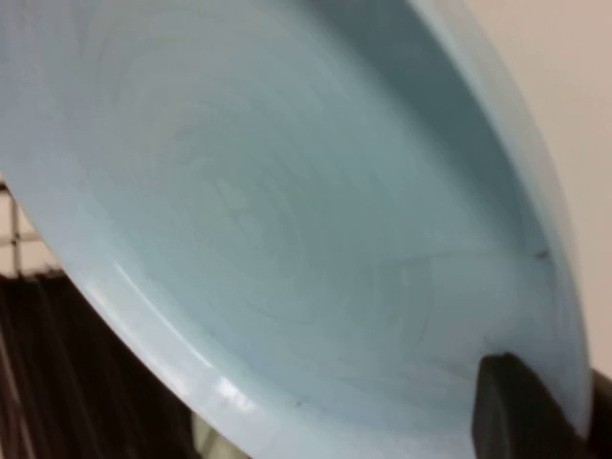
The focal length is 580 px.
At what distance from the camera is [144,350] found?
0.194 meters

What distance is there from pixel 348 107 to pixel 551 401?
69mm

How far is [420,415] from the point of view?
0.149m

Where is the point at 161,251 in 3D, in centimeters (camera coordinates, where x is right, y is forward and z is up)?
(-4.6, 18.6, -0.3)

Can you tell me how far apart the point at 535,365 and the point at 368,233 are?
46 mm

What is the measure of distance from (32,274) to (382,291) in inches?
16.99

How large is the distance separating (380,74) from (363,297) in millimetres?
58

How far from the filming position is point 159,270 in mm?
190

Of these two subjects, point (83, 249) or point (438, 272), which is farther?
point (83, 249)

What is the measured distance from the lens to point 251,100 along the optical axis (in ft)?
0.447

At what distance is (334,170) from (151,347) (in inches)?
3.86

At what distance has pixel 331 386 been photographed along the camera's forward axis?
16.9cm

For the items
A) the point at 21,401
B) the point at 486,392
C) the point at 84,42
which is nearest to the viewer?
the point at 486,392

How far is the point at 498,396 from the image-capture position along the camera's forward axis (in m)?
0.100

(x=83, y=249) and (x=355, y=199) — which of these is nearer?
(x=355, y=199)

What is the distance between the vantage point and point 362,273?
14.5 cm

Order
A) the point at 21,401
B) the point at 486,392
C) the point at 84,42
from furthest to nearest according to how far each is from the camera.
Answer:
the point at 21,401 → the point at 84,42 → the point at 486,392

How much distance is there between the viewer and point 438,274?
0.131 meters

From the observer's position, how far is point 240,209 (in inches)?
6.28

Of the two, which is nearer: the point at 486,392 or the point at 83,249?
the point at 486,392

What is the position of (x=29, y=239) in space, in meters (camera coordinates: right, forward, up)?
(-0.245, 0.522, 0.002)

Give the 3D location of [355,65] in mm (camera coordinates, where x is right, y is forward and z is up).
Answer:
(10, 117, 36)
